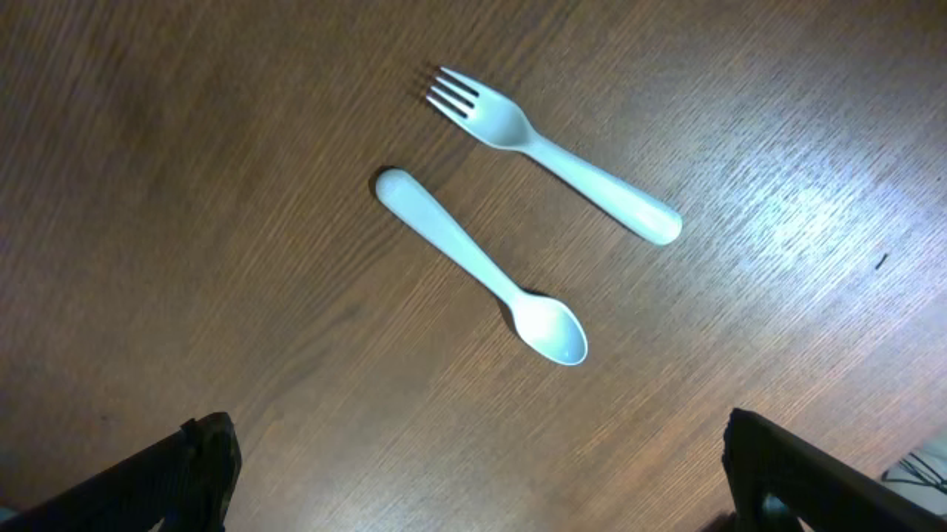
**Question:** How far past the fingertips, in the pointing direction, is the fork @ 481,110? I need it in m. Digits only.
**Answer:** 0.190

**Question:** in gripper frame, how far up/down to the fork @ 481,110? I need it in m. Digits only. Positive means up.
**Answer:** 0.040

